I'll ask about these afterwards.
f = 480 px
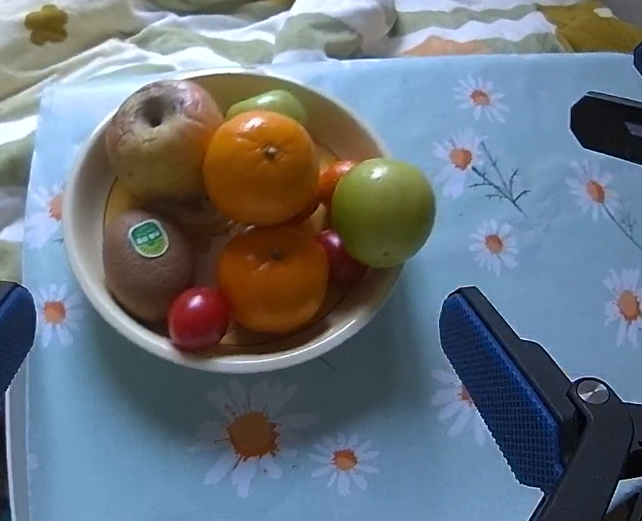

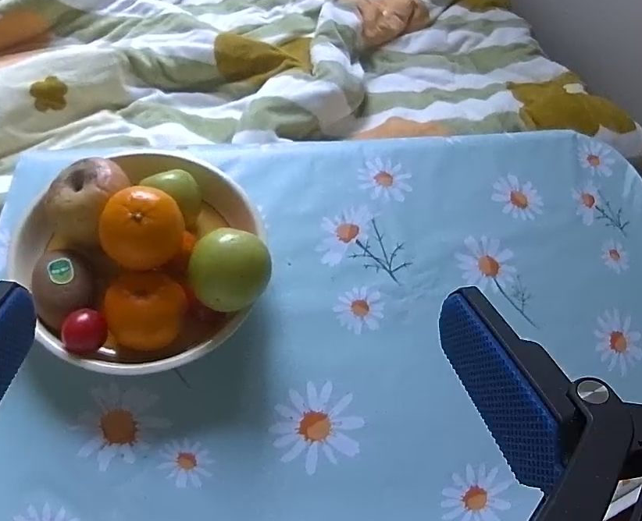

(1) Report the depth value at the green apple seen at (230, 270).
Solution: 29.9 centimeters
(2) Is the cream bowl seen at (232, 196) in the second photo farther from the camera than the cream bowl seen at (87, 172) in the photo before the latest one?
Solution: yep
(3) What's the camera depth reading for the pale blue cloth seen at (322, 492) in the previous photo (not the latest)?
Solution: 24.0 centimeters
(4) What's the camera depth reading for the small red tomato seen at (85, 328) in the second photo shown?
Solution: 28.9 centimeters
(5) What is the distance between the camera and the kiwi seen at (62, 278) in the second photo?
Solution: 30.5 centimeters
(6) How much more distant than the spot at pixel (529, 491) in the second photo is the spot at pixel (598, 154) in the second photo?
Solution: 21.4 centimeters
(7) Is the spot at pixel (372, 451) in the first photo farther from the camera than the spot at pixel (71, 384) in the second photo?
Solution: nope
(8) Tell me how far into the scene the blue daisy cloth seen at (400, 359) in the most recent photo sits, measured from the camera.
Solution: 36.2 centimeters
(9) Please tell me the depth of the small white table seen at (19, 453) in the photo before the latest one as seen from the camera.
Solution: 20.5 centimeters
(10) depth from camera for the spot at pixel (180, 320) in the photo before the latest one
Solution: 22.0 centimeters
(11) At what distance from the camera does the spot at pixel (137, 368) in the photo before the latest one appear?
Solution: 24.8 centimeters
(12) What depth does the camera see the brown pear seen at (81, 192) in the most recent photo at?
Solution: 31.7 centimeters
